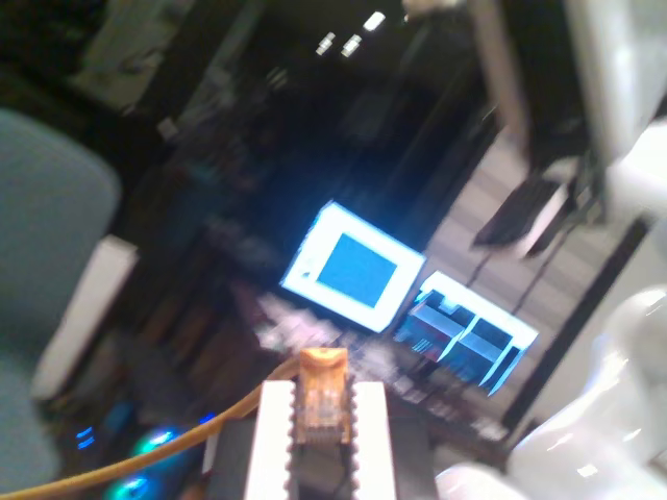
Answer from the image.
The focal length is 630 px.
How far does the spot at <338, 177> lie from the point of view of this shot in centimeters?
304
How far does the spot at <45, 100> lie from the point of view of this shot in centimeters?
262
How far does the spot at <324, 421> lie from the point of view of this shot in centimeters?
12
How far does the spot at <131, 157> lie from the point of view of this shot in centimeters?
273
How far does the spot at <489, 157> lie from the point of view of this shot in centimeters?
324
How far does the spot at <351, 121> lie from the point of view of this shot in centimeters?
301
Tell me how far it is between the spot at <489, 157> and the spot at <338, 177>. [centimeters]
80
